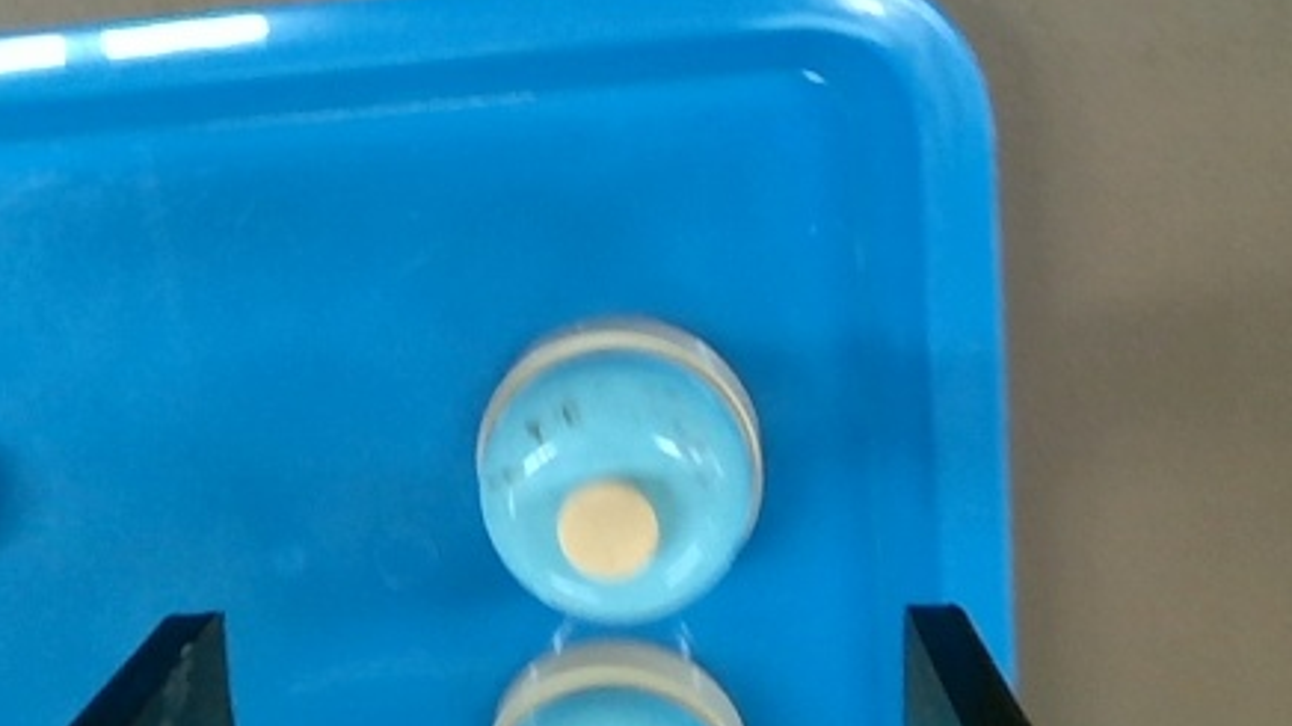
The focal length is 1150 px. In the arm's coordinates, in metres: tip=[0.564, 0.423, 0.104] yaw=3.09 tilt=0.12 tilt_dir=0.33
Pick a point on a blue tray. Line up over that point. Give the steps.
Blue tray: pixel (197, 282)
Where the gripper would land: (618, 463)
Offset right in the image ≈ -0.105 m
Offset up in the image ≈ 0.027 m
Image right, in the arm's axes = (cos(yaw), sin(yaw)) = (cos(3.09), sin(3.09)) = (-0.999, 0.052)
Image up, in the arm's axes = (-sin(yaw), cos(yaw)) = (-0.052, -0.999)
Move = offset right × image right + offset up × image up = -0.105 × (-0.999, 0.052) + 0.027 × (-0.052, -0.999) = (0.103, -0.032) m
Target = tip + move = (0.564, 0.423) + (0.103, -0.032) = (0.667, 0.391) m
Distance to move = √(0.103² + (-0.032)²) = 0.108 m
Lined up to begin with (within 0.02 m)? 0.108 ≥ 0.02, so no
